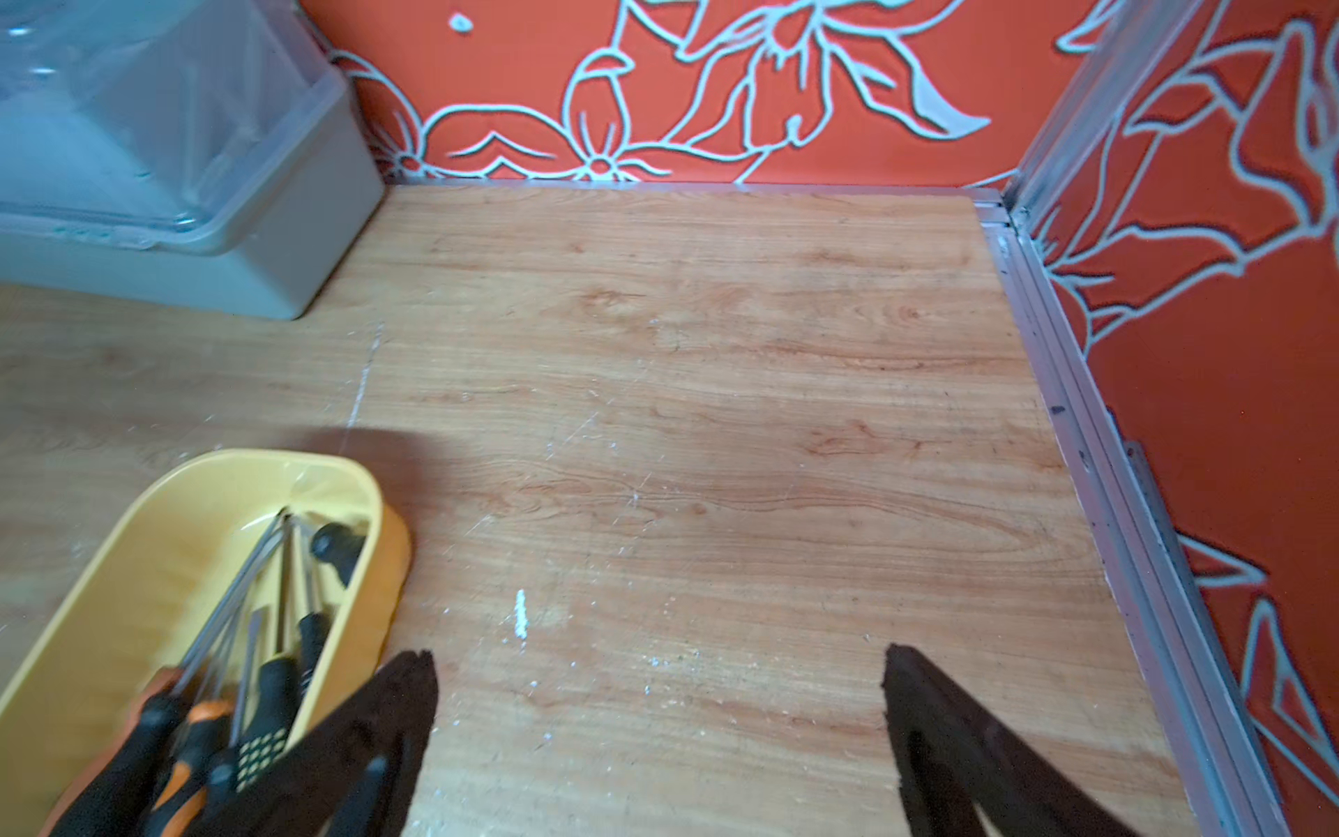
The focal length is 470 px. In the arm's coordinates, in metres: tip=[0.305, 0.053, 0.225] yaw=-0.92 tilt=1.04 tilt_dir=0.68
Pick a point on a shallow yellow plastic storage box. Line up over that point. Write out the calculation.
Shallow yellow plastic storage box: pixel (141, 600)
Going straight down, the gripper lands at: (673, 719)
Offset right in the picture ≈ -0.336 m
Offset up in the picture ≈ 0.054 m
Picture right, in the arm's axes = (cos(yaw), sin(yaw)) = (cos(-0.92), sin(-0.92)) = (0.606, -0.796)
Picture up, in the arm's axes = (-sin(yaw), cos(yaw)) = (0.796, 0.606)
Move = offset right × picture right + offset up × picture up = -0.336 × (0.606, -0.796) + 0.054 × (0.796, 0.606) = (-0.161, 0.300) m
Target = tip + move = (0.305, 0.053) + (-0.161, 0.300) = (0.144, 0.353) m
Distance to move = √((-0.161)² + 0.300²) = 0.340 m
Already lined up (within 0.02 m)? 0.340 ≥ 0.02, so no
